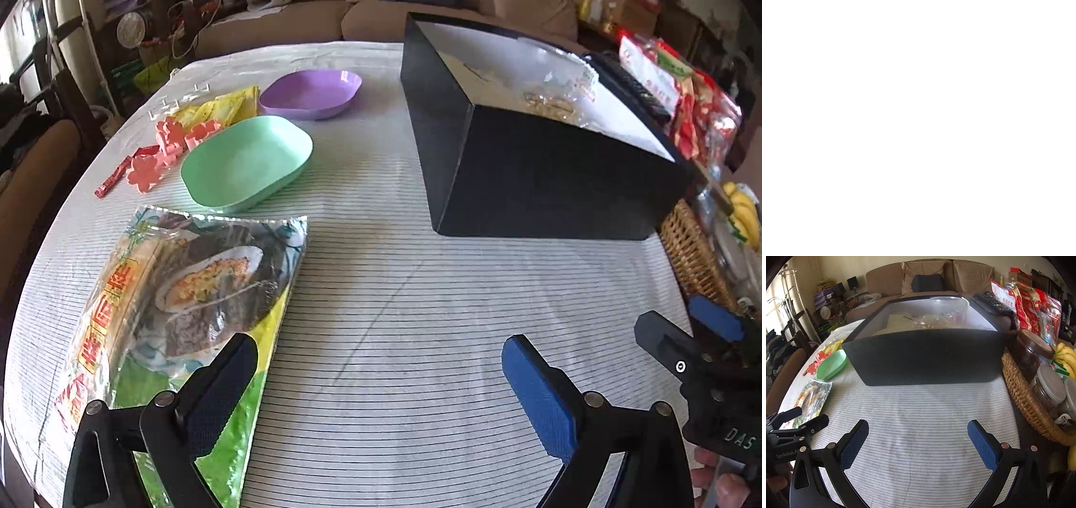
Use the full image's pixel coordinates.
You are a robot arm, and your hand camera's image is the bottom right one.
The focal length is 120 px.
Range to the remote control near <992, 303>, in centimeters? About 23.8 cm.
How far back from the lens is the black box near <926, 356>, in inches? Roughly 7.3 in from the viewpoint.
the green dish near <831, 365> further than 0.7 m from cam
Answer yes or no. no
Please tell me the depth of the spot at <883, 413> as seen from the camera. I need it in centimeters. 21.1 cm.
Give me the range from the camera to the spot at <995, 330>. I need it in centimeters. Close to 16.3 cm.
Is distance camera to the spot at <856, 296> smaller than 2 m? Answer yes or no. yes
